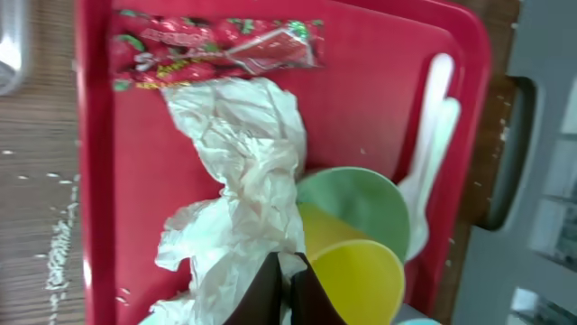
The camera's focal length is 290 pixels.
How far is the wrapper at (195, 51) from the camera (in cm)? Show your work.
Real span ≈ 13.6 cm
Opposite edges: (112, 47), (320, 58)
Span in the image = sqrt((320 - 112)^2 + (58 - 47)^2) = 208 px
Depth = focal length * real span / span in the image = 290 * 13.6 / 208 = 19.0 cm
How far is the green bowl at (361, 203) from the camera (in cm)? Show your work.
Real span ≈ 8.2 cm
Opposite edges: (314, 173), (408, 228)
Span in the image = sqrt((408 - 314)^2 + (228 - 173)^2) = 109 px
Depth = focal length * real span / span in the image = 290 * 8.2 / 109 = 21.8 cm
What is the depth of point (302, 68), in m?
0.21
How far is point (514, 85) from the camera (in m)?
0.28
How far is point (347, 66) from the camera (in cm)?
22.2
